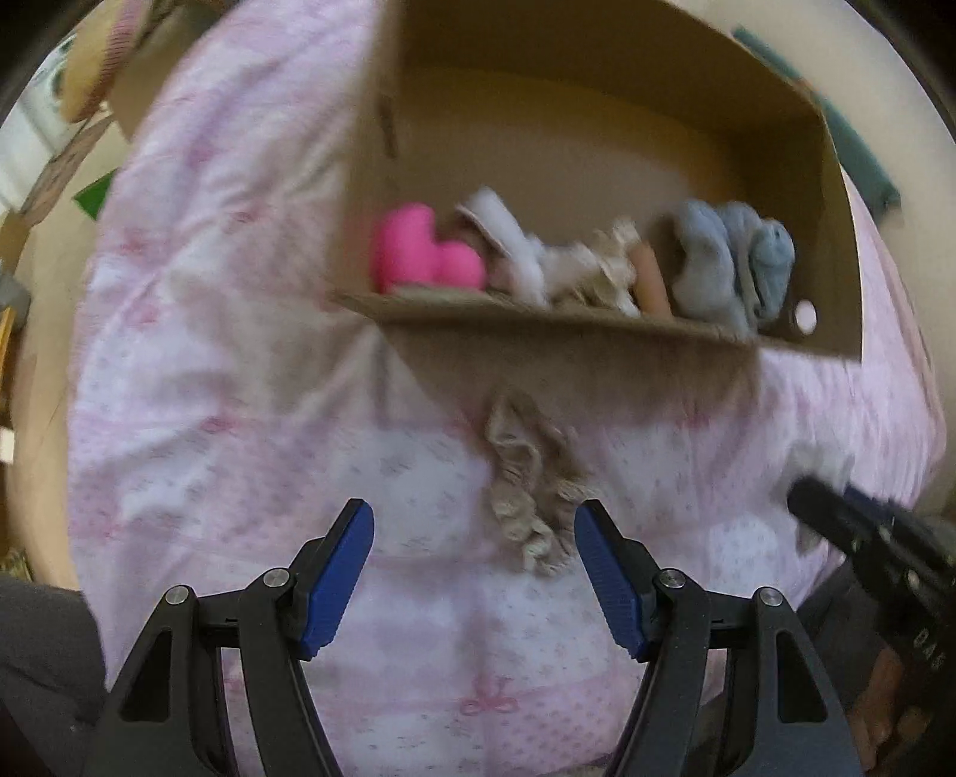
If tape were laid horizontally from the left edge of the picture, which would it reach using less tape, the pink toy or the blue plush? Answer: The pink toy
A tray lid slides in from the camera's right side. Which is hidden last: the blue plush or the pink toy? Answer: The pink toy
